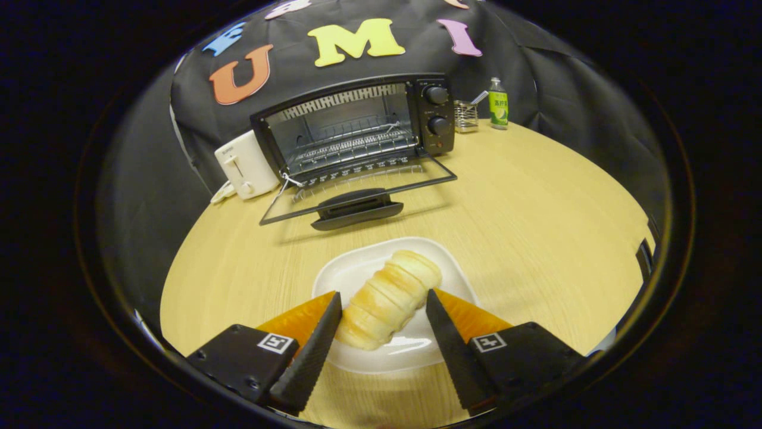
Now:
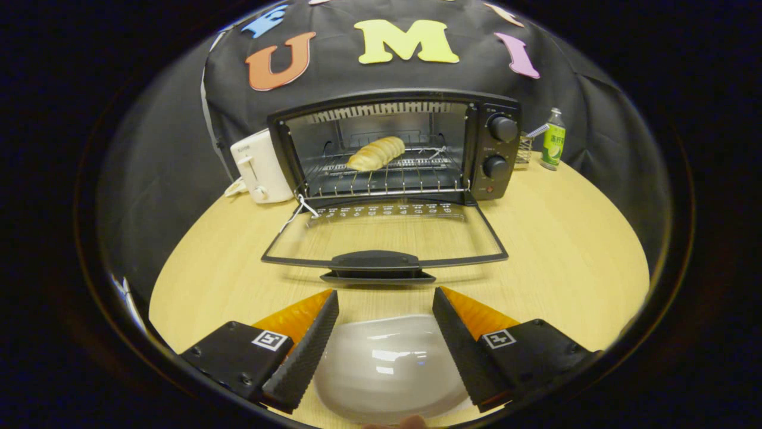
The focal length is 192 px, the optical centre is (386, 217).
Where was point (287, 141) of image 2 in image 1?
[268, 134]
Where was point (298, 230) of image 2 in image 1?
[287, 204]
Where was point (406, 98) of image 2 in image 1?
[357, 86]
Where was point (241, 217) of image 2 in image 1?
[233, 213]
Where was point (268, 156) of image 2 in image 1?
[252, 151]
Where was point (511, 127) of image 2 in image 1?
[442, 92]
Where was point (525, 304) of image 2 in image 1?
[495, 221]
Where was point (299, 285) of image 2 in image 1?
[294, 244]
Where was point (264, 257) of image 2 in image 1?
[262, 221]
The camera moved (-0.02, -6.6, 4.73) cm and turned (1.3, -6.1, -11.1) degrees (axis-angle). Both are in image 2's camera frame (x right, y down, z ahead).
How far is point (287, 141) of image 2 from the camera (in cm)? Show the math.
Match in image 1: (268, 134)
Lens distortion: too large to triangulate
Depth by eye ~ 21.3 cm
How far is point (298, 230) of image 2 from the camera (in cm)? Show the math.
Match in image 1: (287, 204)
Lens distortion: too large to triangulate
Depth by eye ~ 26.0 cm
